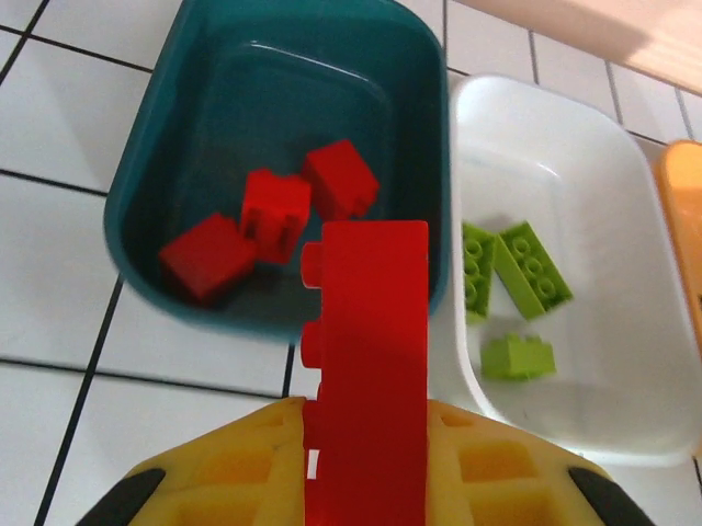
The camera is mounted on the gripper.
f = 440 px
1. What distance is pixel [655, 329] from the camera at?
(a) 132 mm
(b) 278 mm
(b) 278 mm
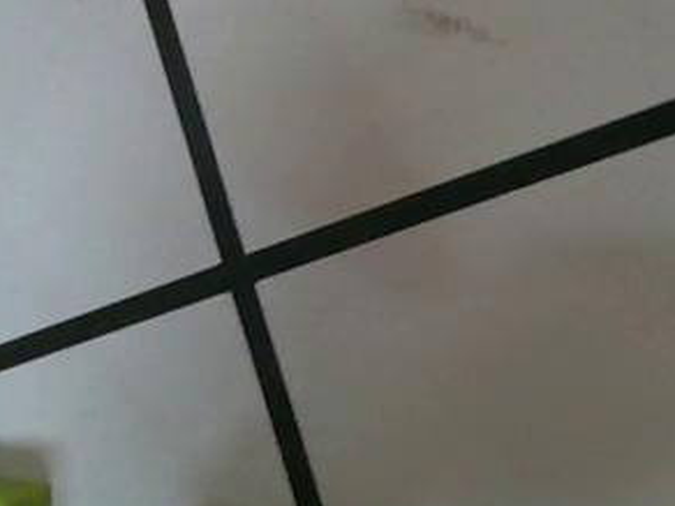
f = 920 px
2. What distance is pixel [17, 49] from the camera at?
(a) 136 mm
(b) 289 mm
(a) 136 mm
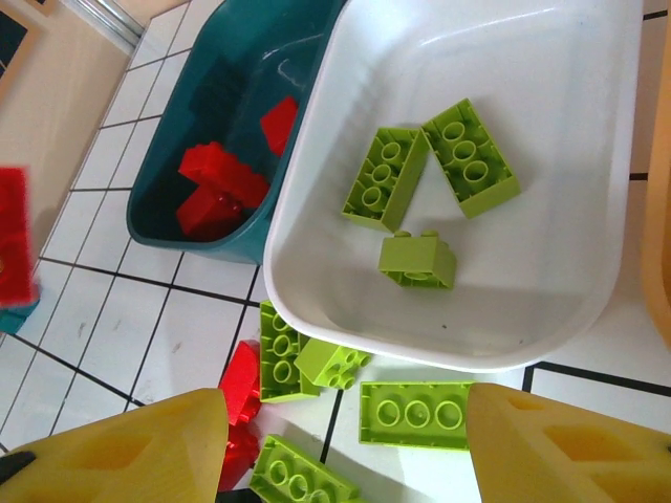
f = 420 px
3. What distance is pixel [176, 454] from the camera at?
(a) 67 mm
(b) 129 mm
(a) 67 mm
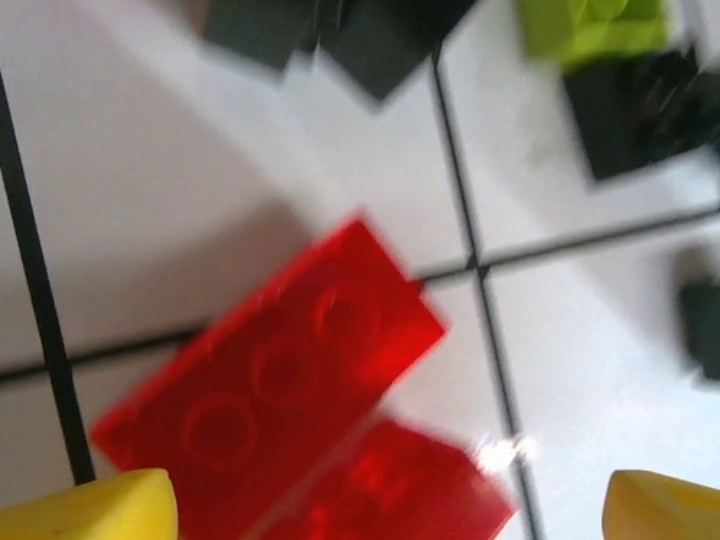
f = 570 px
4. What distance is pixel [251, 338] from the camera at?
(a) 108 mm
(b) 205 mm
(a) 108 mm
